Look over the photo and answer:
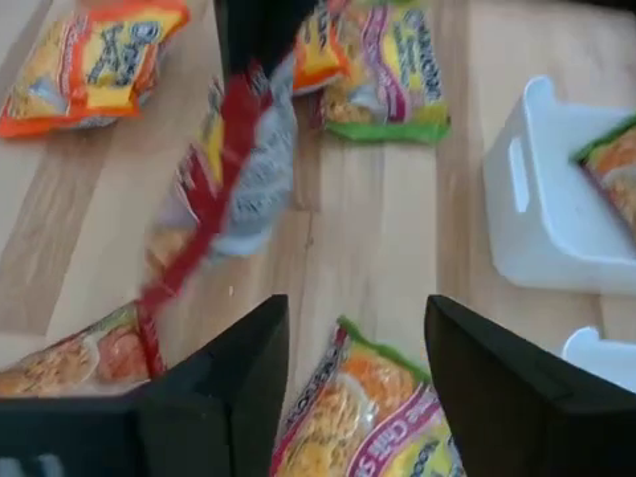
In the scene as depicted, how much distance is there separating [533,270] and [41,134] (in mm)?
380

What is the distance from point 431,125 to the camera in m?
0.354

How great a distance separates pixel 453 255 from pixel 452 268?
0.036 ft

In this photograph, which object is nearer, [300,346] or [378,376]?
[378,376]

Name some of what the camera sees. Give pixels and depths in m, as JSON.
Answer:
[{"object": "green-trimmed packet", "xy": [367, 411], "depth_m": 0.254}]

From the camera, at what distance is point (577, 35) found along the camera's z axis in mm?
442

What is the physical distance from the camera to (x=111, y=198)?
12.59 inches

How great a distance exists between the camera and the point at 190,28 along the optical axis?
390mm

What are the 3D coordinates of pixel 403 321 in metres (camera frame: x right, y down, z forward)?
(0.061, 0.059, 0.307)

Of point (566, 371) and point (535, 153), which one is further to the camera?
point (535, 153)

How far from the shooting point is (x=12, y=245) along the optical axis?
0.298m

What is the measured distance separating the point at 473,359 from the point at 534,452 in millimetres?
20

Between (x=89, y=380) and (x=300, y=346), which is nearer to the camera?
(x=89, y=380)

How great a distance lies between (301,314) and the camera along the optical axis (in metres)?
0.301

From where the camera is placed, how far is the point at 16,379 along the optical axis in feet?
0.816

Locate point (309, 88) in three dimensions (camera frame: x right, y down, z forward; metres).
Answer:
(-0.006, -0.114, 0.327)

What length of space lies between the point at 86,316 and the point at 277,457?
0.511 ft

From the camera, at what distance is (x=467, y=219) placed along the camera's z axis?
344 mm
